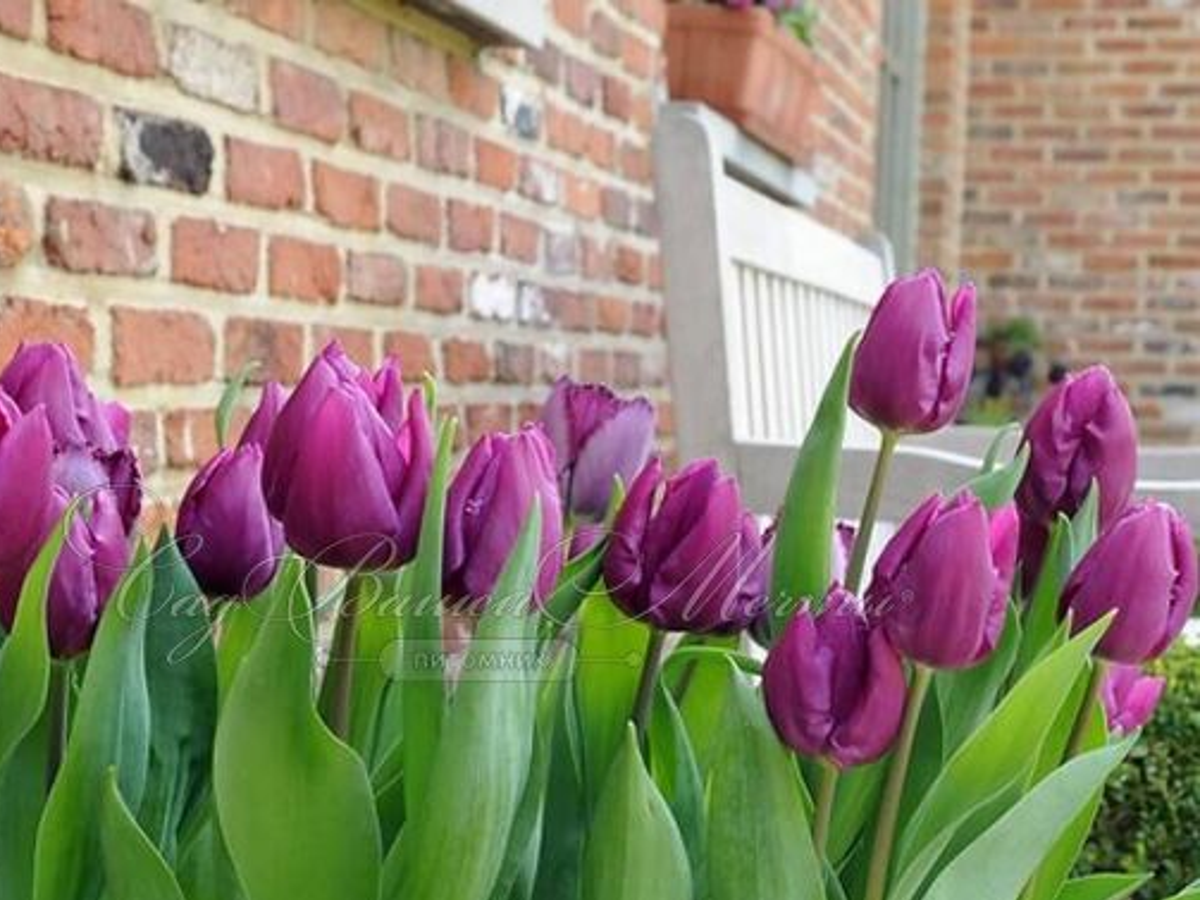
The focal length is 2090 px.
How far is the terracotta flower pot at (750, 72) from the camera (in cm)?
345.9
